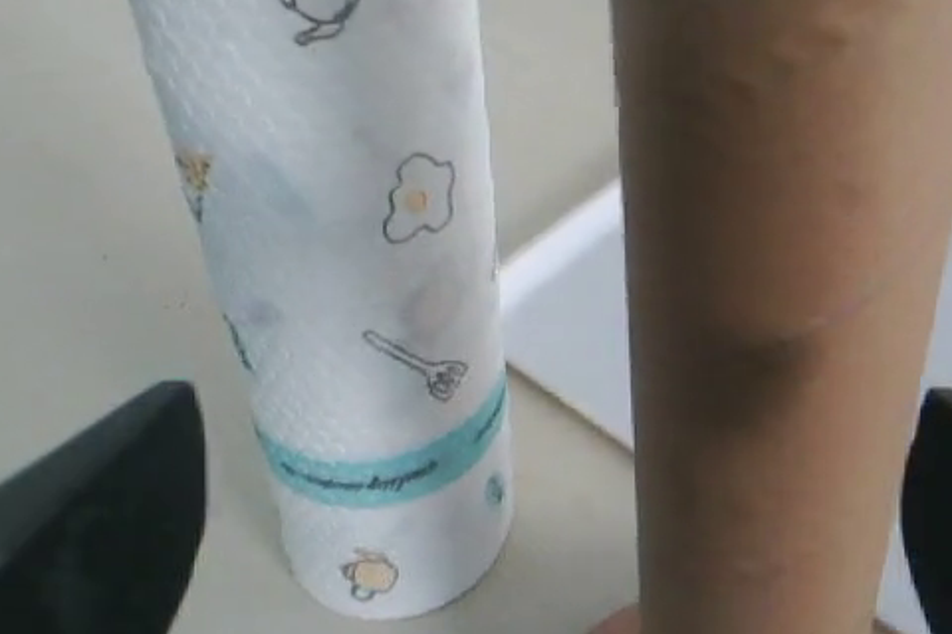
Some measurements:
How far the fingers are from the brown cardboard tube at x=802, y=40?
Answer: 2.2 inches
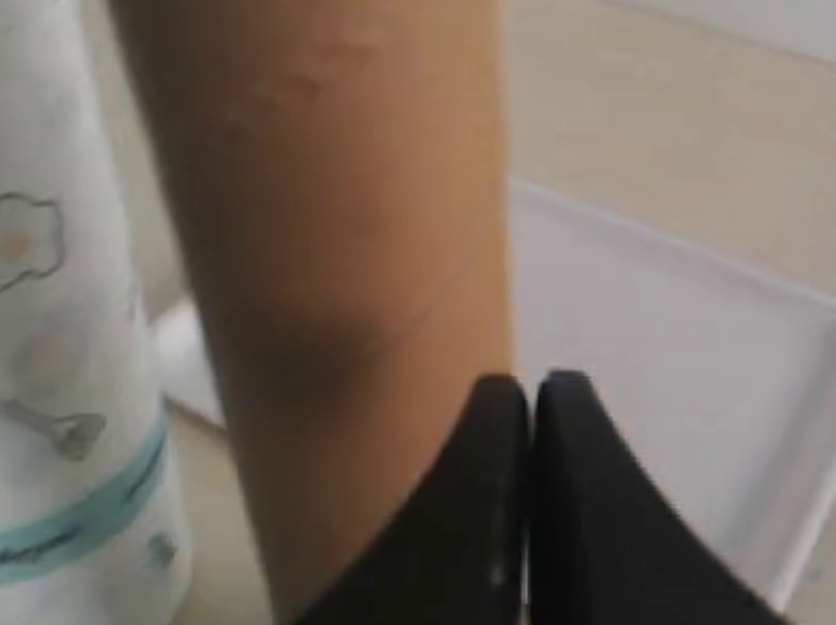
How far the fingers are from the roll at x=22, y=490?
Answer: 7.6 inches
